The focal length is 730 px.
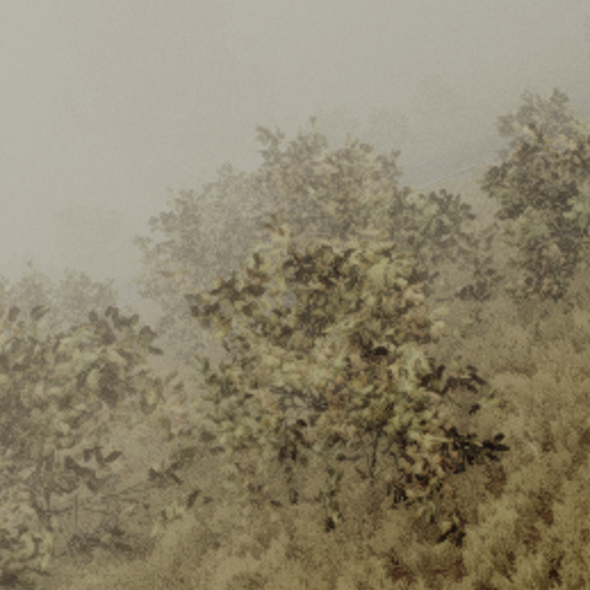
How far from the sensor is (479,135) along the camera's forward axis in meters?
28.9

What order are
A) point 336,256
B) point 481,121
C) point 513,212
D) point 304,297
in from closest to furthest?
1. point 336,256
2. point 304,297
3. point 513,212
4. point 481,121

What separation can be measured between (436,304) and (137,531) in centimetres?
475

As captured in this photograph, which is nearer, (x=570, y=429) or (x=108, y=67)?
(x=570, y=429)

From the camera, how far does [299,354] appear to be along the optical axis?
6525 millimetres

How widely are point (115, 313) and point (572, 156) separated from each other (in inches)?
228

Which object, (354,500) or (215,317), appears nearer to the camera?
(215,317)

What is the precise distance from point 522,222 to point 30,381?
5.92 metres

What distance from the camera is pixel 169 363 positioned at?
48.8 feet

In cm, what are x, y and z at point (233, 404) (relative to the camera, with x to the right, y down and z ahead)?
(-50, 99, 745)

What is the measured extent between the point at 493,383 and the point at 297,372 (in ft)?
8.86

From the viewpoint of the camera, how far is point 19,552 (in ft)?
26.8

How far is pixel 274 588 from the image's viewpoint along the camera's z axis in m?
6.41

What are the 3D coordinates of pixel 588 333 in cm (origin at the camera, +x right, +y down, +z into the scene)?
(366, 49, 864)

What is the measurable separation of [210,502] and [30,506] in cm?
175

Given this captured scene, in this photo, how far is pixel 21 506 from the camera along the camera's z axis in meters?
8.06

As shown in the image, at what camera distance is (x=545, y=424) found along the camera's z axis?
715 centimetres

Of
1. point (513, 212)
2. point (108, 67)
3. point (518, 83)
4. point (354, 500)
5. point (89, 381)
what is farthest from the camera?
point (108, 67)

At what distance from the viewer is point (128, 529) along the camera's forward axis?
935 cm

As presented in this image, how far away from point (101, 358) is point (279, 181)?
4130 millimetres

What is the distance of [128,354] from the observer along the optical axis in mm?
8966
